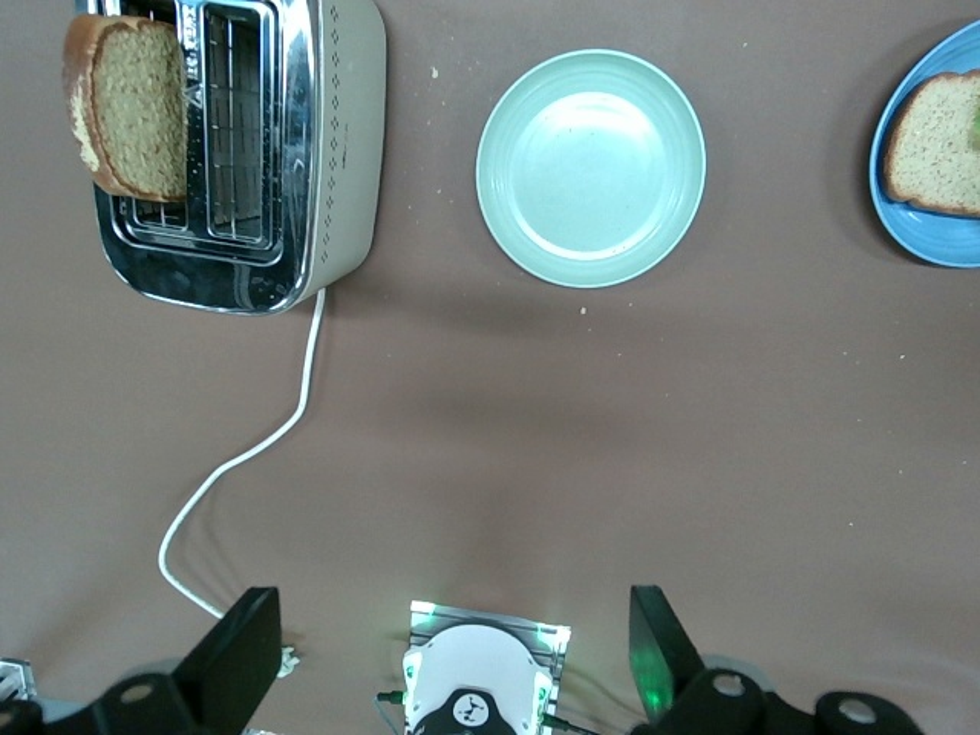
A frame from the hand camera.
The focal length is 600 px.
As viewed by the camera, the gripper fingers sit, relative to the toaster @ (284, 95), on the right.
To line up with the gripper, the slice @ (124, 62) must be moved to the right in this image.
